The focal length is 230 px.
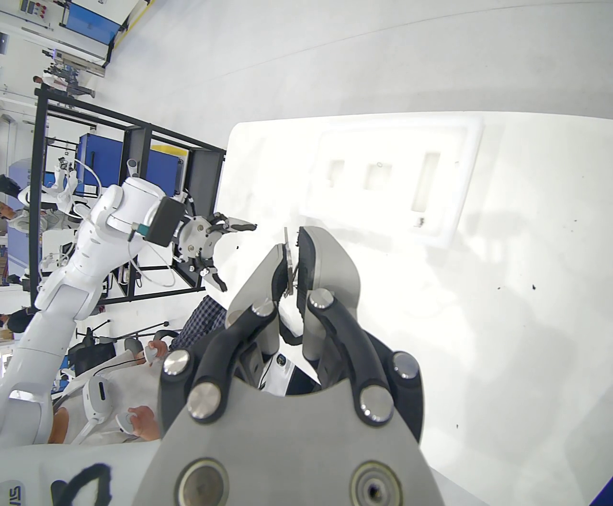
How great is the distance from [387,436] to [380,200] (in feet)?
1.320

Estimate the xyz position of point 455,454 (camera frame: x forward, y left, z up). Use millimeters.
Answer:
(352, -263, -360)

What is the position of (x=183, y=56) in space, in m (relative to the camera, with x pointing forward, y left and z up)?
(2.317, 1.256, 1.982)

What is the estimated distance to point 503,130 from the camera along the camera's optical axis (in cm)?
32.3

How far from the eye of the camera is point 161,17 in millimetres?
2844

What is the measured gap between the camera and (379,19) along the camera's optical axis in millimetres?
1026

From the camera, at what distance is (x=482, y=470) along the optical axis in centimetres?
32.4

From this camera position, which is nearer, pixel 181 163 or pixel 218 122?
pixel 218 122

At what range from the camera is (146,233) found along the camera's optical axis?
0.303 meters

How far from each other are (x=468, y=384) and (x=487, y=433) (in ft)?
0.270

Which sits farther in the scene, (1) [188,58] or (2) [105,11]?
(2) [105,11]

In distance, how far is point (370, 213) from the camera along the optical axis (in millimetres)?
425

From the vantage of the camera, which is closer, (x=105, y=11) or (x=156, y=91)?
(x=156, y=91)

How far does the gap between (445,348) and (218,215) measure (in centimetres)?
45.5

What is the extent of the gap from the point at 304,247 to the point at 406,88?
45.74 inches

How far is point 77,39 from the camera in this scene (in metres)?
3.681

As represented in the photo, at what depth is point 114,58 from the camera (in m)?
4.090
